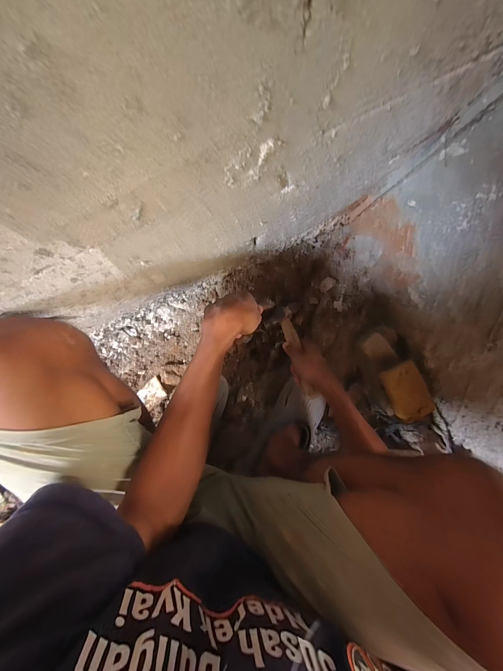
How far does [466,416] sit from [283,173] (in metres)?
0.621

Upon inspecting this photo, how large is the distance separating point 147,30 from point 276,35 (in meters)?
0.058

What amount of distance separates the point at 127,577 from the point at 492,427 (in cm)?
62.6

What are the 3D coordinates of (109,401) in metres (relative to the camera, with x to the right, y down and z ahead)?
(-0.161, 0.075, 0.286)

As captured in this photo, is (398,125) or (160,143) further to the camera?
(398,125)

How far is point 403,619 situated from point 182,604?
16.0 cm

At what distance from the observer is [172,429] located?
30.8 cm

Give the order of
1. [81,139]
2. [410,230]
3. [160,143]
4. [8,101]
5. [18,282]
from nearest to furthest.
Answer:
[8,101] < [81,139] < [160,143] < [18,282] < [410,230]

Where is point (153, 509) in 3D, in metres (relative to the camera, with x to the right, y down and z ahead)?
(-0.109, 0.194, 0.280)

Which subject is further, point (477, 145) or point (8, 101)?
point (477, 145)

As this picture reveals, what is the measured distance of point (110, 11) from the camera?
0.258 feet

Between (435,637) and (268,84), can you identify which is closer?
(268,84)

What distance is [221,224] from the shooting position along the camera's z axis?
28.7 centimetres

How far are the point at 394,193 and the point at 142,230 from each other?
0.478m

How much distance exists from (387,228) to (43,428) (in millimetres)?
639

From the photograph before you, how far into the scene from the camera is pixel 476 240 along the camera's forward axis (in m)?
0.362

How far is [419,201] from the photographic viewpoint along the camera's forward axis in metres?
0.431

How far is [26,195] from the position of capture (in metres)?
0.129

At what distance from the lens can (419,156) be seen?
0.363 meters

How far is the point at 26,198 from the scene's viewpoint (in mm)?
131

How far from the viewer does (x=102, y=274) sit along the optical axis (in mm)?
268

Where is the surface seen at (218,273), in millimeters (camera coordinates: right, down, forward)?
(-73, -139, 567)

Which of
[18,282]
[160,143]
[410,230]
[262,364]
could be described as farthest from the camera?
[262,364]
